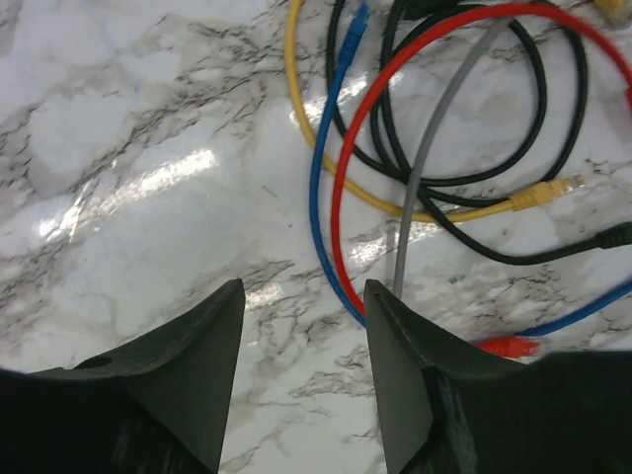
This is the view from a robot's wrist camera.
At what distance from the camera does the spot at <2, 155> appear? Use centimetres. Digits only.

23.4

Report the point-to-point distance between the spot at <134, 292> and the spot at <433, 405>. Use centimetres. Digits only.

24.1

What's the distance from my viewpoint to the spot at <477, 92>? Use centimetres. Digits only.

24.0

